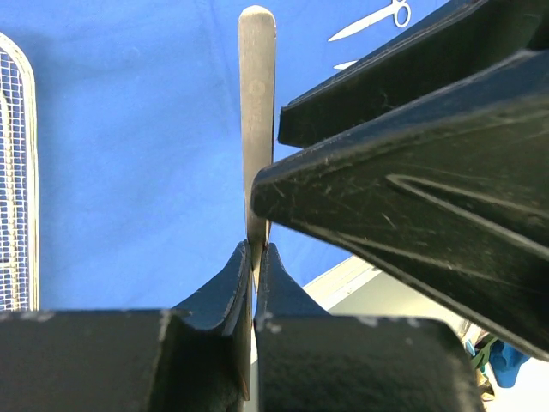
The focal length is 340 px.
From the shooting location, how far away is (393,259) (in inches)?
3.13

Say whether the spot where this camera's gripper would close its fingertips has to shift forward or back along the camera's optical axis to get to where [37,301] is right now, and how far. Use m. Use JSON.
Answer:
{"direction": "forward", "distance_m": 0.095}

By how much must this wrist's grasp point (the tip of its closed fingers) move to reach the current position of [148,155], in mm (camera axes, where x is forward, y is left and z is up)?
(166, 111, 68)

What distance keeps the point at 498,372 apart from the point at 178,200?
1.39m

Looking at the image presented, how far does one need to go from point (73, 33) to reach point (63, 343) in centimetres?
29.8

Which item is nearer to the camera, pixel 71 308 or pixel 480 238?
pixel 480 238

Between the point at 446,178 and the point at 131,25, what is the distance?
0.965ft

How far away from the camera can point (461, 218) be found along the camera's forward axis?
6.9 centimetres

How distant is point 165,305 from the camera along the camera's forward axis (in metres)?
0.38

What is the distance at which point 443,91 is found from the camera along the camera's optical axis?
0.06 m

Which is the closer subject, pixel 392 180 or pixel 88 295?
pixel 392 180

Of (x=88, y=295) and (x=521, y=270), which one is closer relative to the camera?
(x=521, y=270)

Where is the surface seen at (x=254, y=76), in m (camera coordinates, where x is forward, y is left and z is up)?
(0.094, 0.005, 0.037)

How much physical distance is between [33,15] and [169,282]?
26.4 centimetres

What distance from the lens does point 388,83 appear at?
0.330 feet

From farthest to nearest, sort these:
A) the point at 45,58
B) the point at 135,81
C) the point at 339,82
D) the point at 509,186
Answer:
1. the point at 135,81
2. the point at 45,58
3. the point at 339,82
4. the point at 509,186

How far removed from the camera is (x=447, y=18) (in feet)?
0.29

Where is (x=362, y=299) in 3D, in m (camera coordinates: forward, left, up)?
(0.603, -0.160, -0.160)

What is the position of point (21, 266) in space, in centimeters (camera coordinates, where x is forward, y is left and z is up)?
(28.7, 21.7, -4.9)

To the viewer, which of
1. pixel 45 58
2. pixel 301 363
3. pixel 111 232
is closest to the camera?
pixel 301 363

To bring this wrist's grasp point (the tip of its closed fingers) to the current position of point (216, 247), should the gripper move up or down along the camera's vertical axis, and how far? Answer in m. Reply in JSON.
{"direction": "down", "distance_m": 0.026}

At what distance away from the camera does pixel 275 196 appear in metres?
0.09

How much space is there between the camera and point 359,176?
2.82 inches

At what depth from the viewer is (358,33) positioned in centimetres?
39.7

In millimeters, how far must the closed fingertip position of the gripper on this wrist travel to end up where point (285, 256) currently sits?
309

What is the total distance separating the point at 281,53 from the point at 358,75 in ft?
0.92

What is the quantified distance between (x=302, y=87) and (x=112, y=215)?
0.792ft
